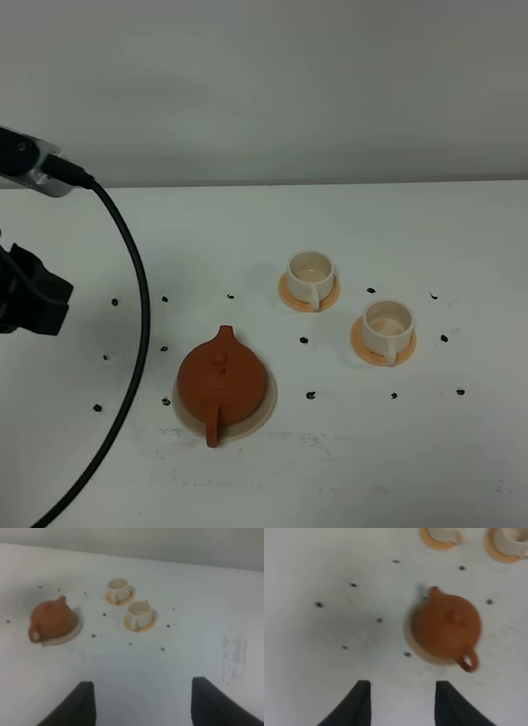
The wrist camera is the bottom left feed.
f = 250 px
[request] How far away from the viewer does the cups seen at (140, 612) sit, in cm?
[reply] 58.0 cm
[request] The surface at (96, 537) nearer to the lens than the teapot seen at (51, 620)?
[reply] no
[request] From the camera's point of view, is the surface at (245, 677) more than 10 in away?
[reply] yes
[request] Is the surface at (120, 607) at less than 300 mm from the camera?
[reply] no
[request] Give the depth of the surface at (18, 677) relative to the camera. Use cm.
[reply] 49.8 cm
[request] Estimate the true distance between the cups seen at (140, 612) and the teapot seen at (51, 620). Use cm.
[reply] 19.7 cm
